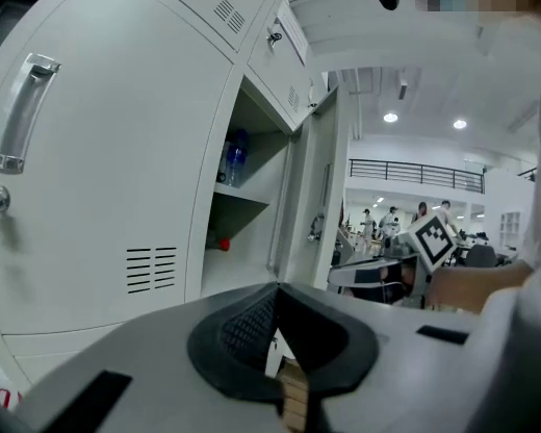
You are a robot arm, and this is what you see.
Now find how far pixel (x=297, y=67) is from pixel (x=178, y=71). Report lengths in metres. Best guess: 0.447 m.
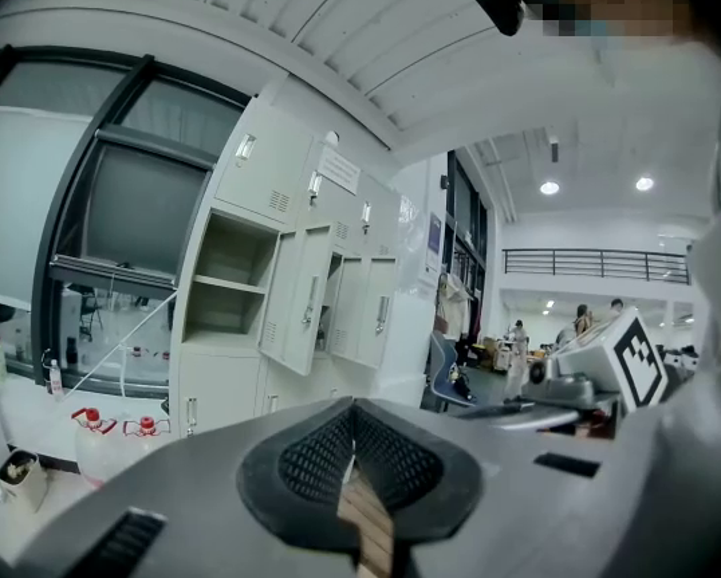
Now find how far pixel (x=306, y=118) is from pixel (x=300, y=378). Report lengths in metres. Best guess: 1.696 m.
